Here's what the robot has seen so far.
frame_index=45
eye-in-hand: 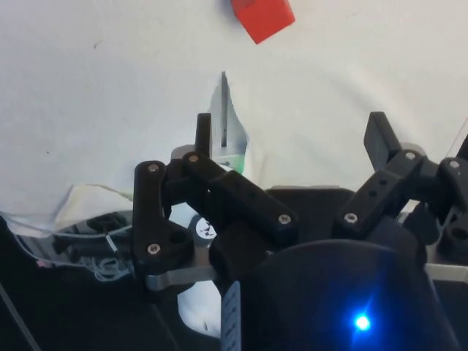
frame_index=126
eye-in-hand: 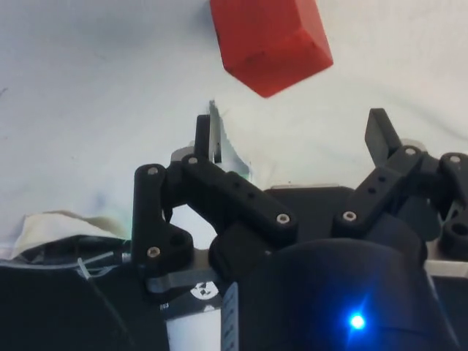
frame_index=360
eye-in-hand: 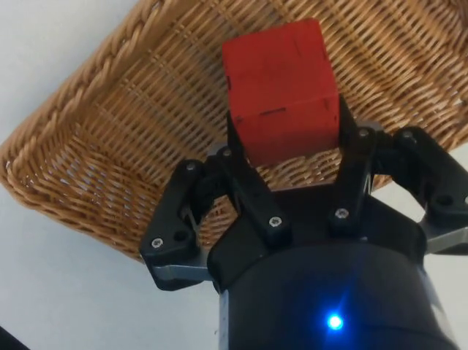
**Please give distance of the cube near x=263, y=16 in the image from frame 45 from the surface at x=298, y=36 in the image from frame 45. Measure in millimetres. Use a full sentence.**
A string stretched from the cube near x=263, y=16 in the image from frame 45 to the surface at x=298, y=36 in the image from frame 45 would measure 103 millimeters.

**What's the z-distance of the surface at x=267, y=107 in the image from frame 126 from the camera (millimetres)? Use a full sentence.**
Along the camera's viewing axis, the surface at x=267, y=107 in the image from frame 126 is 411 millimeters out.

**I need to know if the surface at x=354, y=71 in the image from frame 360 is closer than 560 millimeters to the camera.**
yes

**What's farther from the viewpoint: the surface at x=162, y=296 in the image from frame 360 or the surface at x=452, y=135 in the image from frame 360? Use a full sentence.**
Between the surface at x=162, y=296 in the image from frame 360 and the surface at x=452, y=135 in the image from frame 360, the more distant from the lens is the surface at x=162, y=296 in the image from frame 360.

